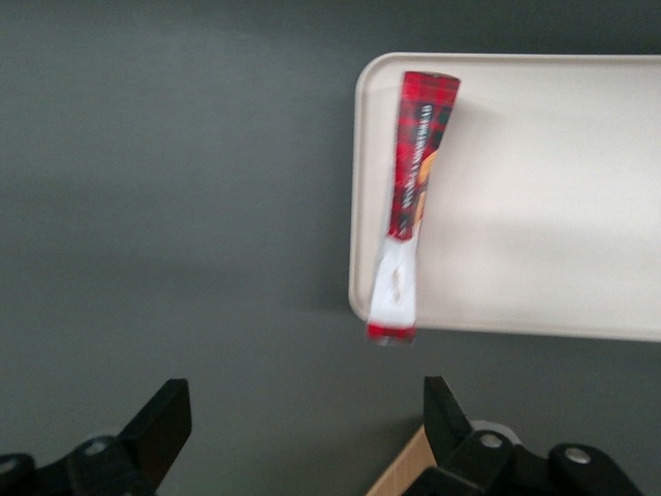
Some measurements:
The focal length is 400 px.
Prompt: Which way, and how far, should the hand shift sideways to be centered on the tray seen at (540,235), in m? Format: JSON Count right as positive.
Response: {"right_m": 0.214}

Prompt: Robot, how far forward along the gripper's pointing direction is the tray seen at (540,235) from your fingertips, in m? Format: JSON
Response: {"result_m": 0.230}

